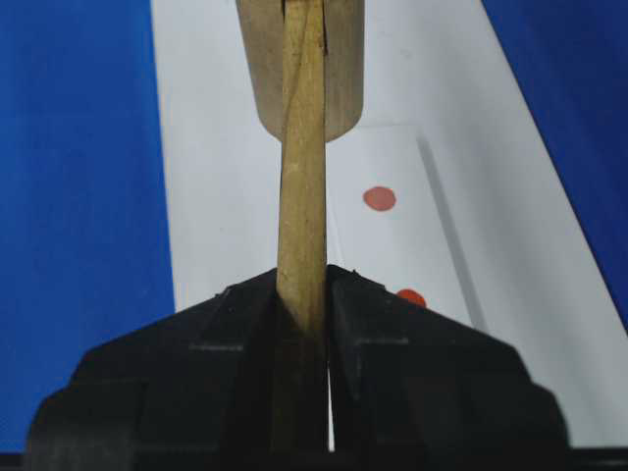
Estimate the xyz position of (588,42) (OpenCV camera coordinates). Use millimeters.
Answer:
(188, -136, 429)

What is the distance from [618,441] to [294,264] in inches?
9.65

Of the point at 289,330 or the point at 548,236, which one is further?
the point at 548,236

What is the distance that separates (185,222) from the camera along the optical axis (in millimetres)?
352

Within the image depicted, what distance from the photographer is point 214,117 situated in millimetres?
385

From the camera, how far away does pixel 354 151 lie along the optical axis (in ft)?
1.176

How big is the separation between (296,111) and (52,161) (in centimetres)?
26.2

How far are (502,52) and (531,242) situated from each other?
14.3cm

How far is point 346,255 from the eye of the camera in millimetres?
324

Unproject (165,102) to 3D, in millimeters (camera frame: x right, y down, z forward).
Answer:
(-88, -87, 389)

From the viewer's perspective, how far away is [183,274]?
338mm

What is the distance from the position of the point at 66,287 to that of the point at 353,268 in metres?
0.149

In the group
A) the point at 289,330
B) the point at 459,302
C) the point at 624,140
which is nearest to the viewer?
the point at 289,330

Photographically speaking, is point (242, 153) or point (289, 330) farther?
point (242, 153)

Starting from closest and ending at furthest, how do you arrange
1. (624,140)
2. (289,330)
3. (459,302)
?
1. (289,330)
2. (459,302)
3. (624,140)

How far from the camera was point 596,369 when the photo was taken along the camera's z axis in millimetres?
323

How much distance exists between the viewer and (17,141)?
0.370 meters

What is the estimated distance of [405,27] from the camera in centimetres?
42.5

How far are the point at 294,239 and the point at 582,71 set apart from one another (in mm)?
354

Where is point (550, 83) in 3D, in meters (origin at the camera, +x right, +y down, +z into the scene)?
(0.156, -0.104, 0.412)

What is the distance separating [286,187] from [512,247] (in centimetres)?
24.4

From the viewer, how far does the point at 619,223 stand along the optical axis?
36.9cm
